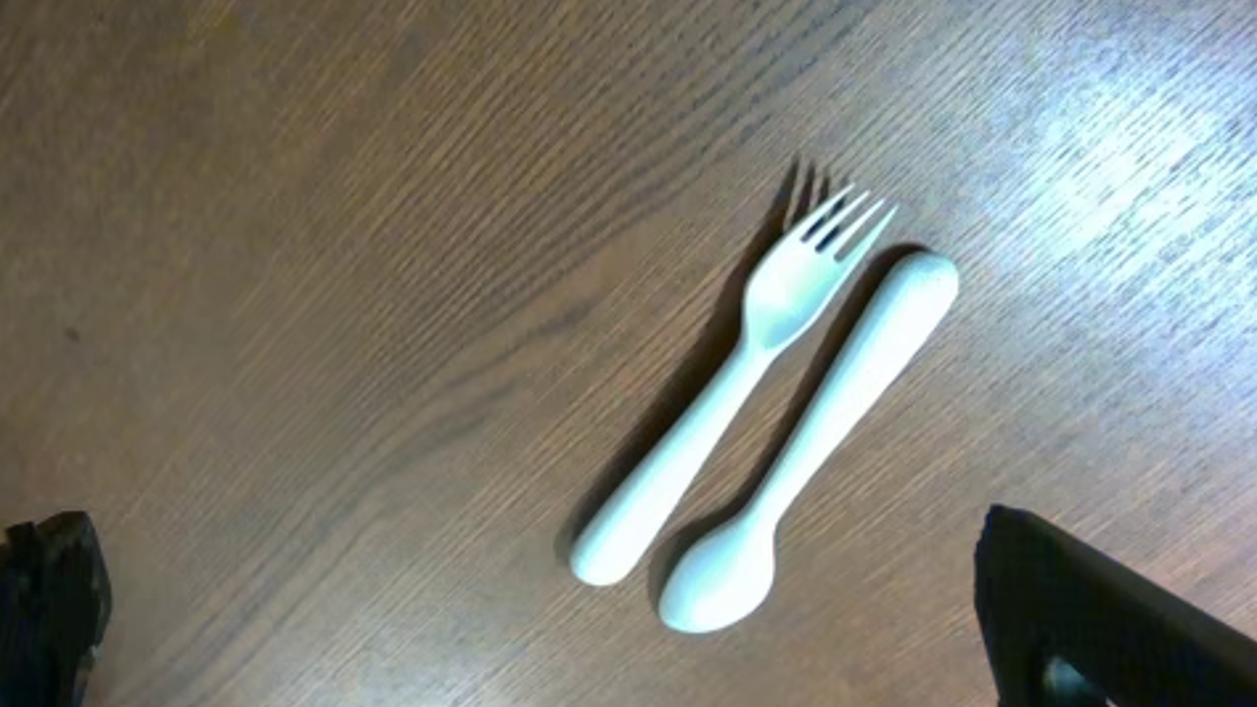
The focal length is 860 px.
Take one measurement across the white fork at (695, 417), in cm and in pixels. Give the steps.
True size ≈ 15.6 cm
Edges: (577, 576), (861, 194)
Apparent size = √((861 - 577)² + (576 - 194)²) = 476 px
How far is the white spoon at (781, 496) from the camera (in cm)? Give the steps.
True size ≈ 15.5 cm
Edges: (684, 630), (952, 262)
Apparent size = √((952 - 684)² + (630 - 262)²) = 455 px
Distance from the camera = focal length × true size / apparent size = 860 × 15.5 / 455 = 29.3 cm
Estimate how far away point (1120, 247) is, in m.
0.26
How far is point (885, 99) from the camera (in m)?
0.24
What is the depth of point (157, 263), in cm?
25.9
